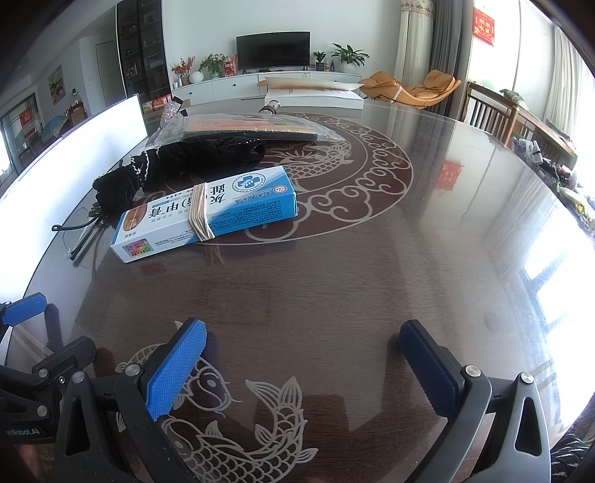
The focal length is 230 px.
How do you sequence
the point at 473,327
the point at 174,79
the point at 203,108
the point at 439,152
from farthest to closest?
1. the point at 174,79
2. the point at 203,108
3. the point at 439,152
4. the point at 473,327

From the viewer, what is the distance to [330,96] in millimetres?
391

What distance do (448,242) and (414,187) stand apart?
0.253 feet

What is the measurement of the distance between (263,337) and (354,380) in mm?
53

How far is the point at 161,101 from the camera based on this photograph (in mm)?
2034

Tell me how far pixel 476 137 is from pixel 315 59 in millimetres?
2677

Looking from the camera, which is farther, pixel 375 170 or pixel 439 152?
pixel 439 152

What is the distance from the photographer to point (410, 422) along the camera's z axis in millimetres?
83

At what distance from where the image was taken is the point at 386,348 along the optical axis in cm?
11.1

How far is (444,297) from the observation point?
0.129 meters

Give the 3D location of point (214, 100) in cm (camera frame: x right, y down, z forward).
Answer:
(-110.4, -198.6, 228.5)

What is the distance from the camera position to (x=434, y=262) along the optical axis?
0.484 ft

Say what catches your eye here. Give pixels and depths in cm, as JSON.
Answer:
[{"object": "blue-and-white box", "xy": [208, 212], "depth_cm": 14.1}, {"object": "dark round table", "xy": [372, 282], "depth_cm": 13.7}]

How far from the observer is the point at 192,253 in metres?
0.152

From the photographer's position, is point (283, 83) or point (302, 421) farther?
point (283, 83)

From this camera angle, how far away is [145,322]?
11.6 cm

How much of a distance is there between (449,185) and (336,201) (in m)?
0.152

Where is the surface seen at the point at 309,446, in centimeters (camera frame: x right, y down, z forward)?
(0.4, 8.8, 7.9)
